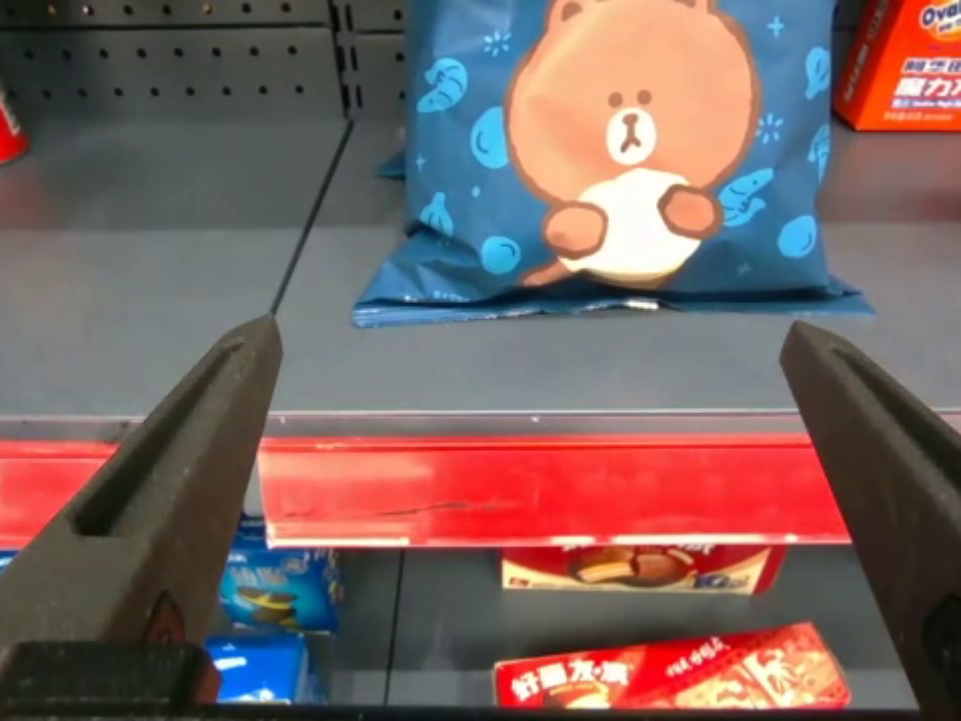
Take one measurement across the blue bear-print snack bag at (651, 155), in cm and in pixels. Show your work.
True size ~ 16.8 cm
Opposite edges: (404, 163), (829, 150)
Size in pixels = sqrt((829 - 404)**2 + (163 - 150)**2) = 425 px
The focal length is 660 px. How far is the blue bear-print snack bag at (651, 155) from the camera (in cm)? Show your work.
Distance from the camera = focal length * true size / size in pixels = 660 * 16.8 / 425 = 26.1 cm
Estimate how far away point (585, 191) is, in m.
0.263
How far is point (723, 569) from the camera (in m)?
0.589
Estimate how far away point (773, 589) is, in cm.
60.7
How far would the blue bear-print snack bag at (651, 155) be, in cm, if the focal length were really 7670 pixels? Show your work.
Distance from the camera = focal length * true size / size in pixels = 7670 * 16.8 / 425 = 303.2 cm
